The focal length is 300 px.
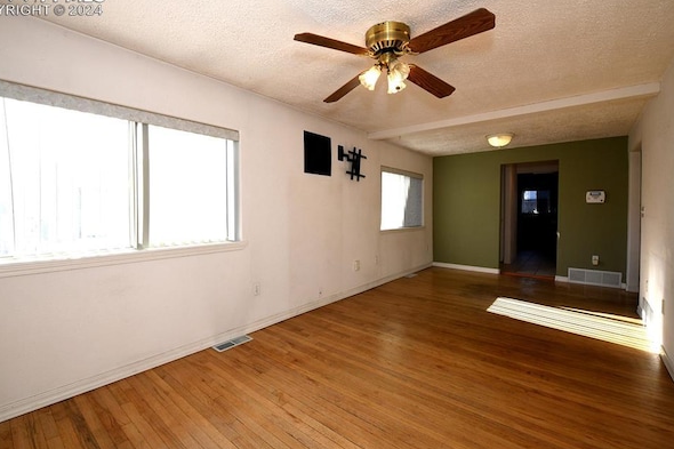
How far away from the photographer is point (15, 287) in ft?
6.05

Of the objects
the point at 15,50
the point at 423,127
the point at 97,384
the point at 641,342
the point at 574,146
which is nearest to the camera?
the point at 15,50

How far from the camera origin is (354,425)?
73.9 inches

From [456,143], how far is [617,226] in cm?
299

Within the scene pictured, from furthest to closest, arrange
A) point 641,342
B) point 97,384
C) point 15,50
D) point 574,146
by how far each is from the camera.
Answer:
point 574,146 > point 641,342 > point 97,384 > point 15,50

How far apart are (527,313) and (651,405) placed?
183 cm

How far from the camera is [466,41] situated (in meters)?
2.22

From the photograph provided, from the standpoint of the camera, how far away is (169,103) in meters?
2.53

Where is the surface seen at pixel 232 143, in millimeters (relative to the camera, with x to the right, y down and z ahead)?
(-1084, -841, 3074)

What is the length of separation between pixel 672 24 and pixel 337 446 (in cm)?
338

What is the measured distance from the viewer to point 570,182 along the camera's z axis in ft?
18.3

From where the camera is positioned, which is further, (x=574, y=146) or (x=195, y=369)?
(x=574, y=146)

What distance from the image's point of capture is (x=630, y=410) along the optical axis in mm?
2036

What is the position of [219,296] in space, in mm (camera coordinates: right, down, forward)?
(-1153, 703, 2941)

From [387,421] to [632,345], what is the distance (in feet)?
8.93

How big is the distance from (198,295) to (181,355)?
20.9 inches

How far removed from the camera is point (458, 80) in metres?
2.88

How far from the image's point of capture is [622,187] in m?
5.21

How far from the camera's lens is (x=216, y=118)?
2.86 m

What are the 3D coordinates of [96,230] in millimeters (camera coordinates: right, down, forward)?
(-1845, 42, 2258)

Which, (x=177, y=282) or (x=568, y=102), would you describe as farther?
(x=568, y=102)

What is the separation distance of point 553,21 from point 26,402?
4.19m

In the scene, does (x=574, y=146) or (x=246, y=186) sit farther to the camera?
(x=574, y=146)
